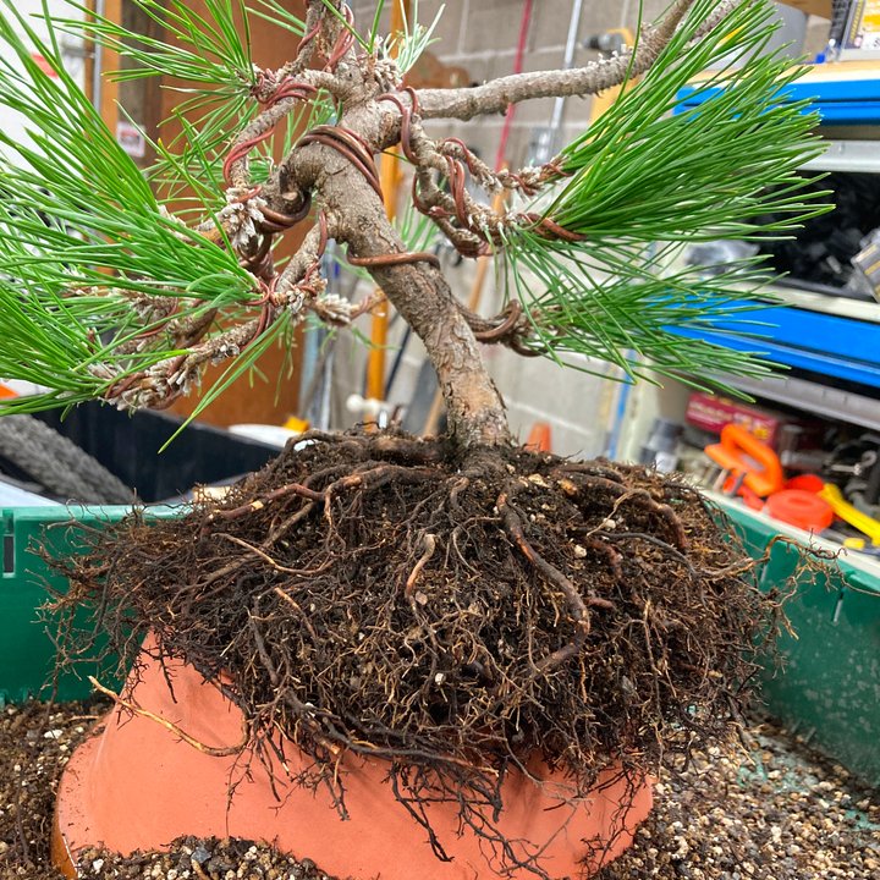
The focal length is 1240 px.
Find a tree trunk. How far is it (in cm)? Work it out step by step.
Pixel: (406, 291)
Edge pixels: (308, 147), (509, 443)
Size in pixels = √((509 − 308)² + (443 − 147)²) = 358 px
True size ≈ 16.0 cm
Distance from the camera = focal length × true size ÷ size in pixels = 1240 × 16.0 ÷ 358 = 55.4 cm
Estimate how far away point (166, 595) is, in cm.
51.7
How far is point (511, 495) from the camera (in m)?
0.513
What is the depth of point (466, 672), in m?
0.476
